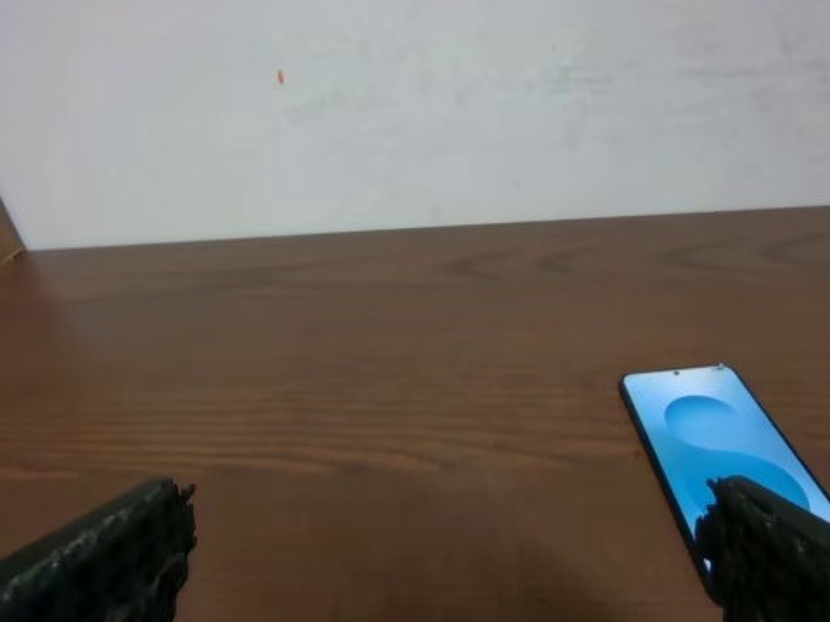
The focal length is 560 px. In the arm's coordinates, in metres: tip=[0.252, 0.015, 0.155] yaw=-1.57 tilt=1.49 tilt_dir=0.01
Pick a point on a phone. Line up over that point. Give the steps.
Phone: pixel (711, 437)
Spot straight below the gripper: below the image
Error right in the image ≈ 0.140 m
Error up in the image ≈ 0.166 m
Image right, in the arm's axes = (cos(yaw), sin(yaw)) = (cos(-1.57), sin(-1.57)) = (0.001, -1.000)
Image up, in the arm's axes = (-sin(yaw), cos(yaw)) = (1.000, 0.001)
Move = error right · image right + error up · image up = 0.140 · (0.001, -1.000) + 0.166 · (1.000, 0.001) = (0.166, -0.140) m
New position = tip + move = (0.252, 0.015) + (0.166, -0.140) = (0.418, -0.125) m
Length of the move = √(0.166² + (-0.140)²) = 0.217 m
Lined up before the move (within 0.02 m)? 0.217 ≥ 0.02, so no
